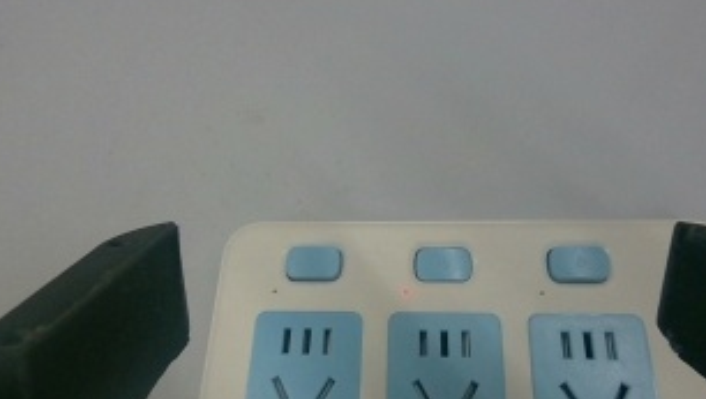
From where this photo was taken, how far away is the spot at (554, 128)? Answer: The camera is 0.21 m from the spot at (554, 128).
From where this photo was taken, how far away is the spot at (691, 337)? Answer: The camera is 0.08 m from the spot at (691, 337).
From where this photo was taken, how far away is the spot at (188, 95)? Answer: The camera is 0.24 m from the spot at (188, 95).
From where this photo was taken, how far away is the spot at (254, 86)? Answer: The camera is 0.24 m from the spot at (254, 86).
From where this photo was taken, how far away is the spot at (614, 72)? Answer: The camera is 0.22 m from the spot at (614, 72).
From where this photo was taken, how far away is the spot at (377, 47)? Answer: The camera is 0.24 m from the spot at (377, 47).
